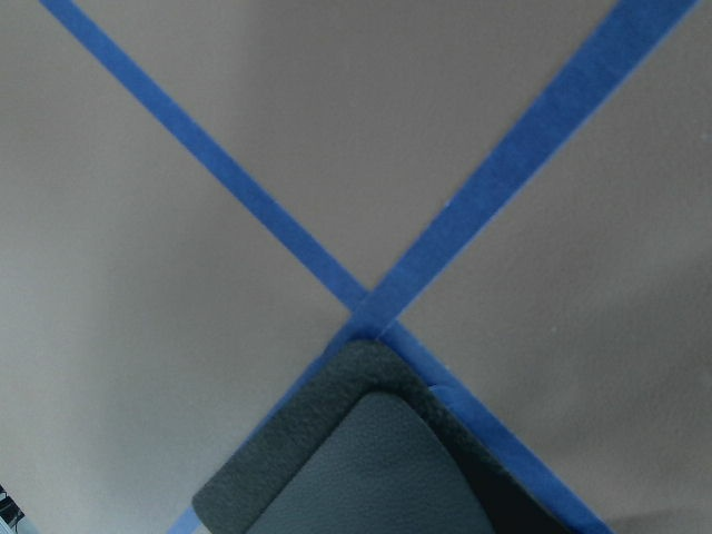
1. Depth to pixel 309,458, please. Roughly is fine.
18 centimeters
2. Checking: how far is pixel 225,273 from my camera right now? Roughly is fine.
18 centimeters
3. Relative to the camera, is pixel 62,353 farther off than pixel 425,73?
yes
4. Guess how far pixel 511,407 is from the lens. Roughly is fine.
14 centimeters
